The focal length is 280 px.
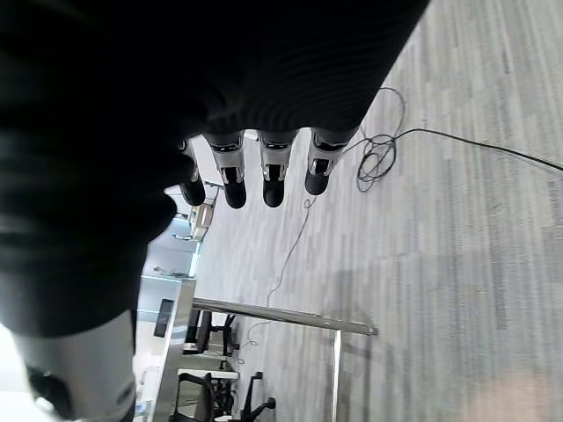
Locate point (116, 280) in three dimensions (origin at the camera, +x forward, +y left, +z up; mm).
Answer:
(58, 32, -12)

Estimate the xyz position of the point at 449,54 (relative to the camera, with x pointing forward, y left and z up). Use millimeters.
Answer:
(1045, -687, 647)

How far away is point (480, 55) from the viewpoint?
91.6 centimetres

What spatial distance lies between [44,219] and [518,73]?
1.145 m

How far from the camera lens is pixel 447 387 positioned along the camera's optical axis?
832 millimetres

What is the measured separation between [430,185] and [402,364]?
2.154 feet

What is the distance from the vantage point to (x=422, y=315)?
0.959m

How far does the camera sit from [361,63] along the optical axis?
0.205ft

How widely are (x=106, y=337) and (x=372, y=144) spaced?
1.517m

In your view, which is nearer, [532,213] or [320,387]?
[532,213]

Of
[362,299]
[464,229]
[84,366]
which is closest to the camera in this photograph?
[84,366]

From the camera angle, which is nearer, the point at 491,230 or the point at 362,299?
the point at 491,230

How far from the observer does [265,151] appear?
0.124 metres

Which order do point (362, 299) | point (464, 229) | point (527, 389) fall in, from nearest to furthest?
point (527, 389)
point (464, 229)
point (362, 299)

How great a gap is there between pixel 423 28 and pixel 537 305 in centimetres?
119.9

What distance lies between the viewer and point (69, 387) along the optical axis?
61 mm

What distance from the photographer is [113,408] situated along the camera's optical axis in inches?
2.89

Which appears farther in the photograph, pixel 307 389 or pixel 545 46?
pixel 307 389

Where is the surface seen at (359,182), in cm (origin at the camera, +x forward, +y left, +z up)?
(147.0, -48.4, 22.7)

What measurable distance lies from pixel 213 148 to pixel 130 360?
0.251ft

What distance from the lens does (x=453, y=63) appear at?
40.27 inches

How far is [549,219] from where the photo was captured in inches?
26.02

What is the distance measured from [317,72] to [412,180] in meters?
1.206
